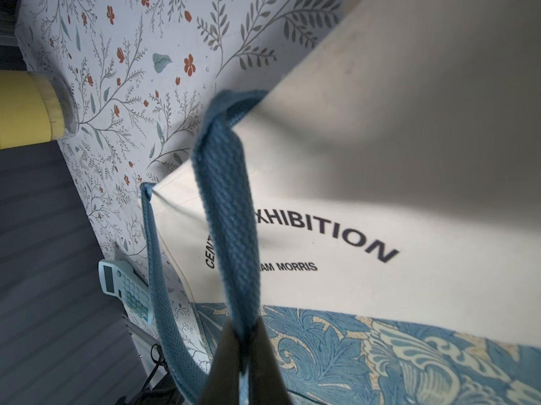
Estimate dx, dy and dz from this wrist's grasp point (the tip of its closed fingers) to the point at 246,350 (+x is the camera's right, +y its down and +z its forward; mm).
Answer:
(2, -5, -23)

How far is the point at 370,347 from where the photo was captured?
7.52 inches

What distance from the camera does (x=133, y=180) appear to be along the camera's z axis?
1.130ft

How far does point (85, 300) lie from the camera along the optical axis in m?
0.575

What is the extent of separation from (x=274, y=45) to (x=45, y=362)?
81.0 centimetres

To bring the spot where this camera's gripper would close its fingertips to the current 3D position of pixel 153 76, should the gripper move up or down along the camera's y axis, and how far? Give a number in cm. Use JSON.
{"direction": "up", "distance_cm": 18.2}

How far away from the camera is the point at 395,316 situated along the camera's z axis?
16.5 cm

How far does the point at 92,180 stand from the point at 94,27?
0.926 feet

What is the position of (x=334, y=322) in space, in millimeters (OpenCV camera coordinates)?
(52, 93, 197)

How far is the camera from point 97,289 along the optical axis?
1.962ft

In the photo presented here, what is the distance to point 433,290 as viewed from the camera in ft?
0.460

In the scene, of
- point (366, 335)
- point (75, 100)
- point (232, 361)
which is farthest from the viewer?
point (75, 100)

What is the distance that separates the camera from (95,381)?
600mm

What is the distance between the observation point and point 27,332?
481 millimetres

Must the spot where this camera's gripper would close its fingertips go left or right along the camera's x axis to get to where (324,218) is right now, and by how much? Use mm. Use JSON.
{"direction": "right", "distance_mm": 41}

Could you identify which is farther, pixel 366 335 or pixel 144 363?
pixel 144 363

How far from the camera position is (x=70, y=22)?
0.292 metres

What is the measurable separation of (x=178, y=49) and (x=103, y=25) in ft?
0.460

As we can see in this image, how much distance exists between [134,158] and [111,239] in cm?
27.5

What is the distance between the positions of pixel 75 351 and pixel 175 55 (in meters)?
0.749

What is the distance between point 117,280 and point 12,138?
0.309 metres

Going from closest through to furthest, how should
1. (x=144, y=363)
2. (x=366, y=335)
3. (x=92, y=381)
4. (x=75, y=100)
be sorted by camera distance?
(x=366, y=335) → (x=75, y=100) → (x=92, y=381) → (x=144, y=363)

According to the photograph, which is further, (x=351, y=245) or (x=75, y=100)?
(x=75, y=100)

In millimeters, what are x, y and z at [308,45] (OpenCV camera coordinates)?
(25, -98, 154)

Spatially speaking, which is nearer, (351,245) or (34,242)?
(351,245)

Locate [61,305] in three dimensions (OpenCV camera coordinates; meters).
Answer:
(-0.537, 0.249, 0.532)

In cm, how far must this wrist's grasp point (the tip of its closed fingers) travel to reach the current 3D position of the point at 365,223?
7.9
